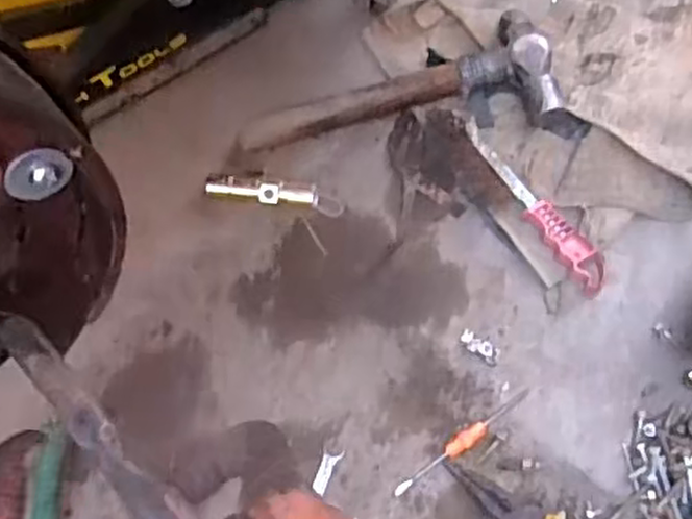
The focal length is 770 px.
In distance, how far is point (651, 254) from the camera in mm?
671

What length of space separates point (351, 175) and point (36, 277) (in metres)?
0.42

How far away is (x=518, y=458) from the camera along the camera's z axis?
633 millimetres

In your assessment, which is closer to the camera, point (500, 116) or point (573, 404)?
point (573, 404)

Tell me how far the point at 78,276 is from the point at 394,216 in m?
0.40

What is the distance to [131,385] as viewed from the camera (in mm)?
704

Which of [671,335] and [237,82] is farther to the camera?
[237,82]

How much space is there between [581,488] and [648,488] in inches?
2.13

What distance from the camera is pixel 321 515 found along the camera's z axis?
11.17 inches

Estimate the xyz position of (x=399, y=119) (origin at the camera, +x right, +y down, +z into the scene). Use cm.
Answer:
(5.4, -14.0, 75.8)

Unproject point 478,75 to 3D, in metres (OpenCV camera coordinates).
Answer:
(0.129, -0.178, 0.726)

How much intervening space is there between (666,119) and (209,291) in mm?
444

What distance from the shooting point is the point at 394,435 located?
0.66 metres

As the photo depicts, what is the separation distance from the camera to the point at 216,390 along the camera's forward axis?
2.273ft

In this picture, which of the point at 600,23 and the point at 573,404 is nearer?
the point at 573,404

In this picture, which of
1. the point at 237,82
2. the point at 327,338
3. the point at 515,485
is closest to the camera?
the point at 515,485

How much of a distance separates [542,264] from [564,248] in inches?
1.02

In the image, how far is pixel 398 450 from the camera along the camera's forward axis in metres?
0.65

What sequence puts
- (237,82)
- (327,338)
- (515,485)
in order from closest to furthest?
(515,485) < (327,338) < (237,82)

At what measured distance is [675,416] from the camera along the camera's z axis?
2.000 feet

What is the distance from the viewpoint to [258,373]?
2.279 ft

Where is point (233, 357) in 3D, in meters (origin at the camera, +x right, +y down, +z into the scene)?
(-0.096, 0.085, 0.702)

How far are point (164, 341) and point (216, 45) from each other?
0.988 ft
